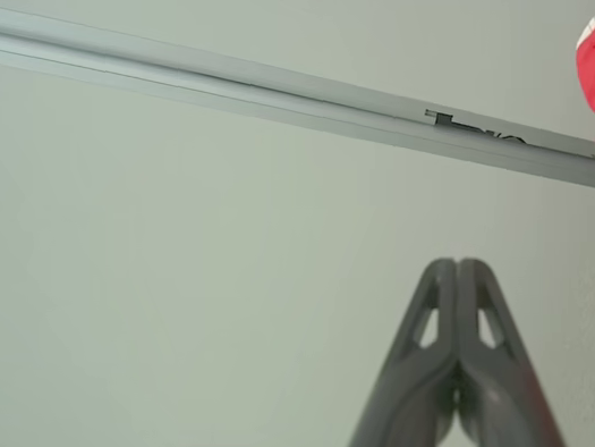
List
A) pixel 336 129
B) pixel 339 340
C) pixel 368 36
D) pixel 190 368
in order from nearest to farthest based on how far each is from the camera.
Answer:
1. pixel 368 36
2. pixel 336 129
3. pixel 339 340
4. pixel 190 368

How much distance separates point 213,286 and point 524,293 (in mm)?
489

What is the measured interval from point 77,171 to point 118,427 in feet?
1.817

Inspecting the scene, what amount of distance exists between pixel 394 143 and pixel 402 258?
189 mm

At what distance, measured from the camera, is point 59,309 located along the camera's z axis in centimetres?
103.7

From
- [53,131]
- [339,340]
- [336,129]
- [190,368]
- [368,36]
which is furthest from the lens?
[190,368]

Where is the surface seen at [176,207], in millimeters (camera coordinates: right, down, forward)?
(-163, -23, 876)

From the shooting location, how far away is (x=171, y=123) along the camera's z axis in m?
0.804

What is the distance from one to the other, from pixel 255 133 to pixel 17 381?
70.1 centimetres

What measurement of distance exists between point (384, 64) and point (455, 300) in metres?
0.641

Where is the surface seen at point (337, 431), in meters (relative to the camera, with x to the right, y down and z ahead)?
(0.074, 0.403, 1.093)

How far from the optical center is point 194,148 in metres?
0.818

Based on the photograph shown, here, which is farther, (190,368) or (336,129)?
(190,368)

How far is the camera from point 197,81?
0.765 meters

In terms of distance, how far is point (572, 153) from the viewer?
69.1 centimetres

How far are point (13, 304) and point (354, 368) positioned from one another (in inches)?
21.86

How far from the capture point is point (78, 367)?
3.639 feet

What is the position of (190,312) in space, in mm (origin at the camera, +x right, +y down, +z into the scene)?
(-165, 145, 988)

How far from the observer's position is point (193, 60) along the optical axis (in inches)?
29.45

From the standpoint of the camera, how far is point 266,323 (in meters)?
0.971

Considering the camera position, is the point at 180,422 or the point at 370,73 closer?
the point at 370,73

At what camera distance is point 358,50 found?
688 millimetres

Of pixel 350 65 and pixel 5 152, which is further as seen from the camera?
pixel 5 152
